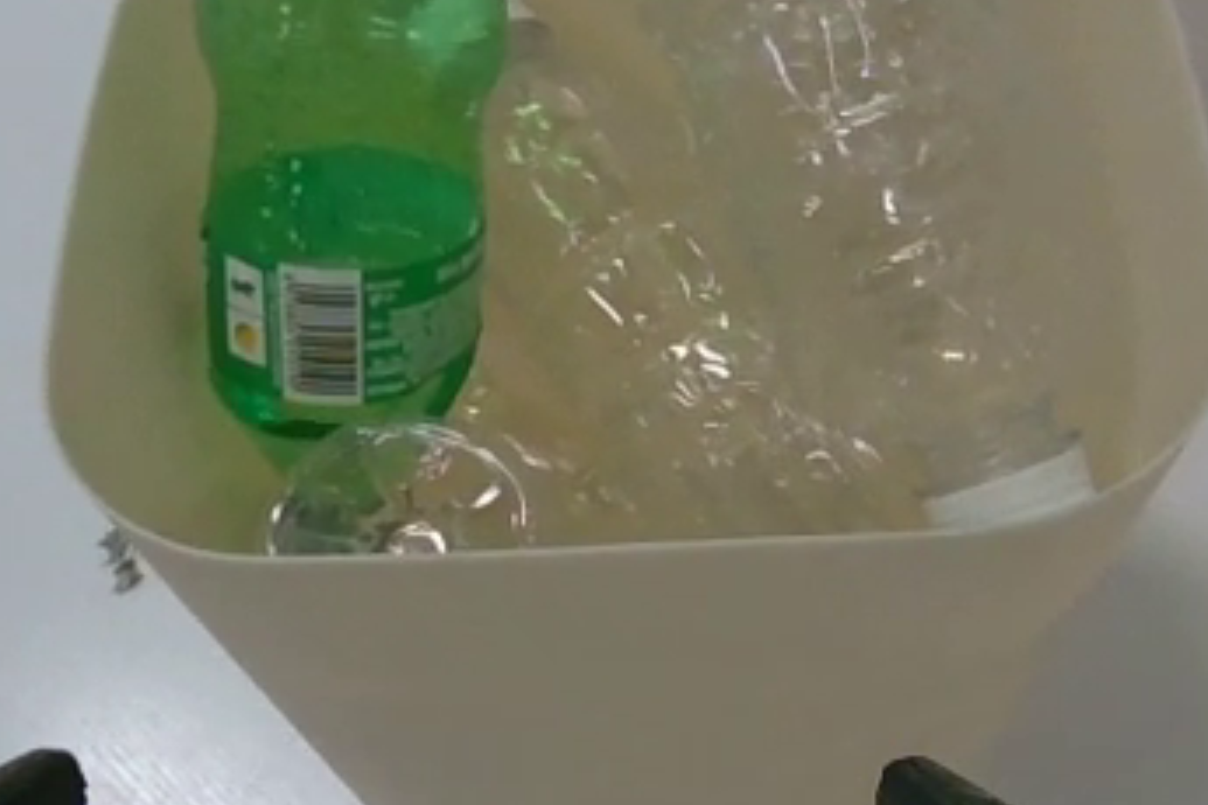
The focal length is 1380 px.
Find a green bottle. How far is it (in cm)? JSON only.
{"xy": [344, 5], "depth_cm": 25.2}
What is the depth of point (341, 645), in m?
0.242
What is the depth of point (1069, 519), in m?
0.203
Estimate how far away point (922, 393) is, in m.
0.273
